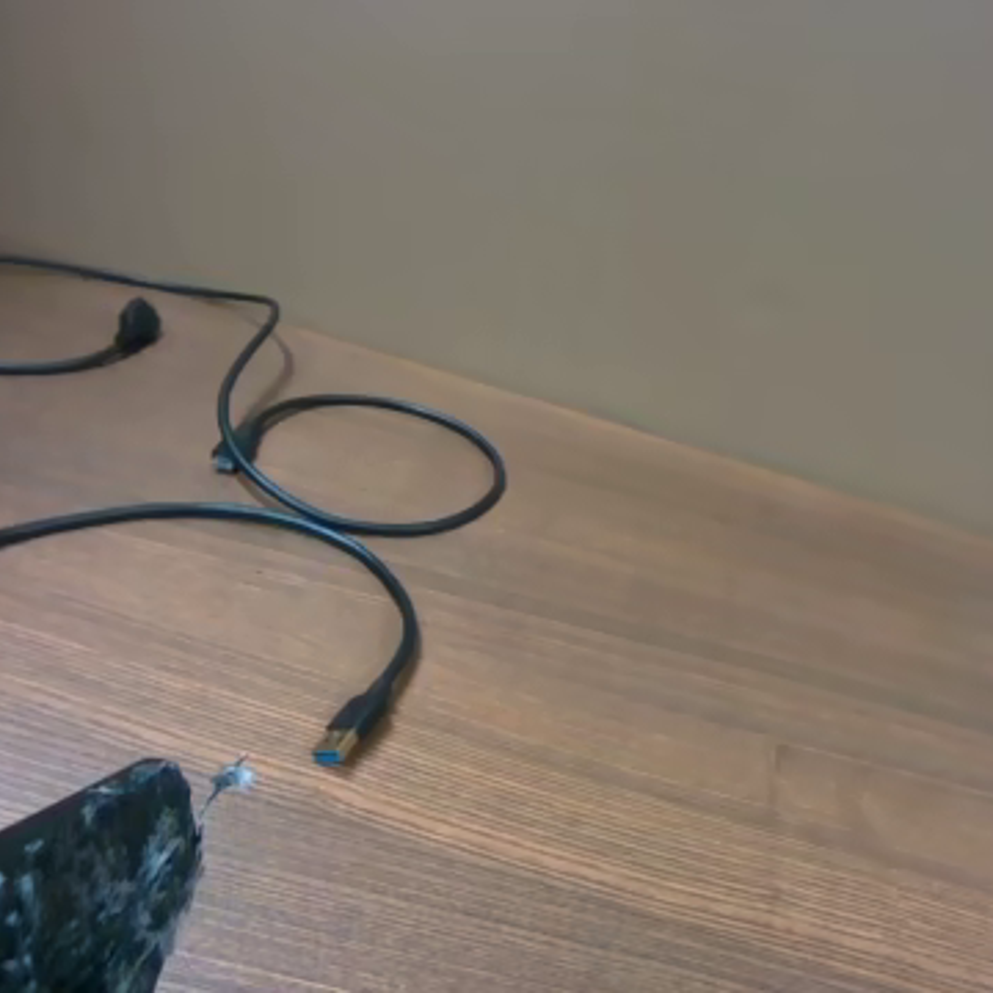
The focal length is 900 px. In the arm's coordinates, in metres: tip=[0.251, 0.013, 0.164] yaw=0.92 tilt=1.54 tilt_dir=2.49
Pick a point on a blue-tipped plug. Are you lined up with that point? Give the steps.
Blue-tipped plug: pixel (359, 732)
Where the gripper would land if it went straight down: below the picture
Error right in the picture ≈ -0.057 m
Error up in the picture ≈ 0.175 m
Picture right, in the arm's axes = (cos(yaw), sin(yaw)) = (cos(0.92), sin(0.92)) = (0.606, 0.796)
Picture up, in the arm's axes = (-sin(yaw), cos(yaw)) = (-0.796, 0.606)
Move = error right · picture right + error up · picture up = -0.057 · (0.606, 0.796) + 0.175 · (-0.796, 0.606) = (-0.174, 0.061) m
New position = tip + move = (0.251, 0.013) + (-0.174, 0.061) = (0.077, 0.074) m
Length of the move = √((-0.174)² + 0.061²) = 0.184 m
Lined up (within 0.02 m)? 0.184 ≥ 0.02, so no
